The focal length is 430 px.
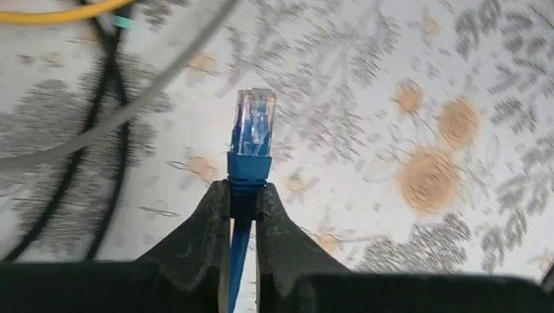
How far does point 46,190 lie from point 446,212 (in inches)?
9.54

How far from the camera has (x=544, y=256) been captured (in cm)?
30.1

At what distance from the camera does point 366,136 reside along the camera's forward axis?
267mm

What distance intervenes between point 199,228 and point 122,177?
0.147 metres

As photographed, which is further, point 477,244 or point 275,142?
point 477,244

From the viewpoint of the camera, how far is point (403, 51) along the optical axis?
0.270 m

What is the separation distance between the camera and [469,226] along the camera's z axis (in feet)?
0.940

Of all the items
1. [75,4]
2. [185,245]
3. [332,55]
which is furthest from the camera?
[332,55]

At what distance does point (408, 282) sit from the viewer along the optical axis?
35mm

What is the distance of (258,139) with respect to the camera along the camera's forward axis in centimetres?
13.9

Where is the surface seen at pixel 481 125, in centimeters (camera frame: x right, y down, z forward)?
(13.3, -2.0, 28.5)

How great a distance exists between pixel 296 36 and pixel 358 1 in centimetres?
4.6

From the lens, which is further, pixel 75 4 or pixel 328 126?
pixel 328 126

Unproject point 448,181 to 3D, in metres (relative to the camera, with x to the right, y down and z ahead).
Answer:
(0.110, 0.016, 0.281)

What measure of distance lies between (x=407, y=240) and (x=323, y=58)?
126 mm

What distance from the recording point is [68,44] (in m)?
0.223

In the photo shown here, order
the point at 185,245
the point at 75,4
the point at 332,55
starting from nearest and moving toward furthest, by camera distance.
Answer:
the point at 185,245 < the point at 75,4 < the point at 332,55

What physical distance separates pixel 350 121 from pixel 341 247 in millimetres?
77

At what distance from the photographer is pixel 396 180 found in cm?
27.3

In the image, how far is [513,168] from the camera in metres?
0.292

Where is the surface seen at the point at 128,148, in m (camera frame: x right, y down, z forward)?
(-0.083, -0.004, 0.230)

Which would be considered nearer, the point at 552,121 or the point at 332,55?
the point at 332,55
